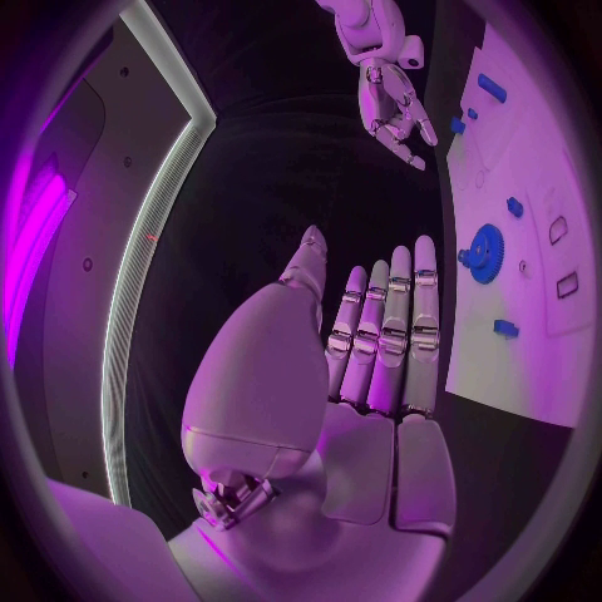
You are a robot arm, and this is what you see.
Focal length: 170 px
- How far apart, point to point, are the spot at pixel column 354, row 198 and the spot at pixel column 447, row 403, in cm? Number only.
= 63.7
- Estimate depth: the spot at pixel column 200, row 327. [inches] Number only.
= 26.8
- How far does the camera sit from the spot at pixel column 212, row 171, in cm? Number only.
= 87.0
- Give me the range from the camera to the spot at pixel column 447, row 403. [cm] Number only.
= 17.9
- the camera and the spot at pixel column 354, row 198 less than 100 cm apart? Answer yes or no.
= Yes.
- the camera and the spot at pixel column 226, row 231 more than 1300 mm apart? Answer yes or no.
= No.
